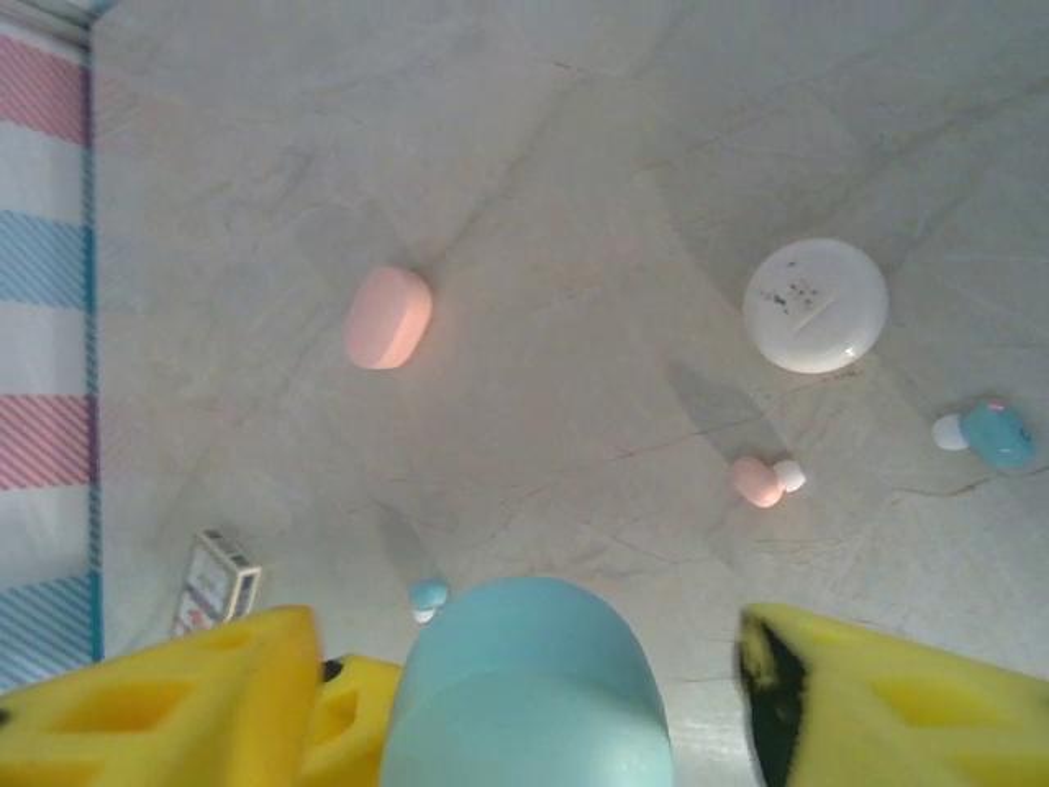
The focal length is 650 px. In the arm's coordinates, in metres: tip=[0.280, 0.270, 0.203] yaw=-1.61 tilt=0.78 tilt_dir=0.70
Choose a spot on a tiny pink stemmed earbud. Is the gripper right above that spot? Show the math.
Tiny pink stemmed earbud: at (758, 479)
Where the gripper would land: (527, 638)
Offset right in the picture ≈ -0.013 m, after correcting for the viewing angle (in raw pixels, the point is right of the landing spot)
Offset up in the picture ≈ 0.016 m
Picture right, in the arm's axes = (cos(yaw), sin(yaw)) = (cos(-1.61), sin(-1.61)) = (-0.039, -0.999)
Picture up, in the arm's axes = (-sin(yaw), cos(yaw)) = (0.999, -0.039)
Move = offset right × picture right + offset up × picture up = -0.013 × (-0.039, -0.999) + 0.016 × (0.999, -0.039) = (0.016, 0.012) m
Goal = tip + move = (0.280, 0.270) + (0.016, 0.012) = (0.296, 0.282) m
Distance to move = √(0.016² + 0.012²) = 0.02000 m
Lined up (within 0.02 m)? 0.02000 ≥ 0.02, so no
